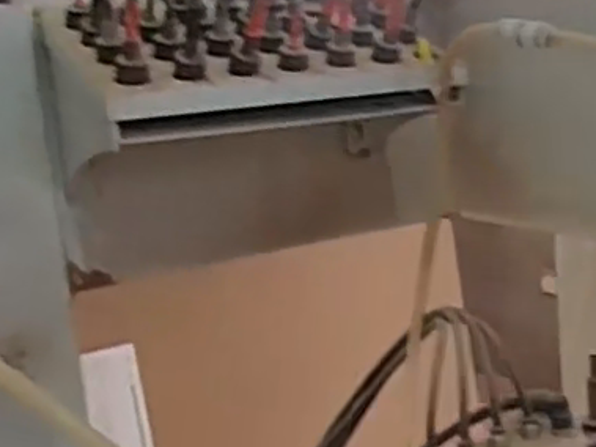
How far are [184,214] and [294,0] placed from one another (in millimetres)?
188

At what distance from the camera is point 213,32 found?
628 mm

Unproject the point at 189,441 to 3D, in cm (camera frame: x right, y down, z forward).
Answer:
(-19.2, 39.5, 178.2)

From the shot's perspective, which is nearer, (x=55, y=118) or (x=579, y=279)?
(x=55, y=118)

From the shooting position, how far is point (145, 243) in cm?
73.7

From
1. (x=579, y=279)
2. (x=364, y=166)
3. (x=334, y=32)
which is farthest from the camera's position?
(x=579, y=279)

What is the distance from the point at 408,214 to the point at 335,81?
23.1cm

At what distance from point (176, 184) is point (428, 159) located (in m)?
0.213

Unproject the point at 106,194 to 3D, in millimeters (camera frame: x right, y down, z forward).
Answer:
(-134, -21, 706)

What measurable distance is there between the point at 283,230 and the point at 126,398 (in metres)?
1.054

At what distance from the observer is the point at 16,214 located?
0.672 meters

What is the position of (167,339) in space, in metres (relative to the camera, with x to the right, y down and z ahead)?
(-0.225, 0.203, 1.734)

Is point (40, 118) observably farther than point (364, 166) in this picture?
No

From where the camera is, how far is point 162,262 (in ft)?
2.464

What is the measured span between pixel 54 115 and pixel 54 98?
12mm

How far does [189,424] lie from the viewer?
1772mm

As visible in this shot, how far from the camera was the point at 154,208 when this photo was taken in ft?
2.408

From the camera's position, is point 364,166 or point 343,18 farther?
point 364,166

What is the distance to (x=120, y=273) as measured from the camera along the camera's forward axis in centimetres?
73.0

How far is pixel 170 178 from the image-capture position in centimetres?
73.4

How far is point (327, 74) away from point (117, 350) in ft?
3.943

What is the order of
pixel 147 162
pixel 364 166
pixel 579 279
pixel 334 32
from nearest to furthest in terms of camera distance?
pixel 334 32 < pixel 147 162 < pixel 364 166 < pixel 579 279

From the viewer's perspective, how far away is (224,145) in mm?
750
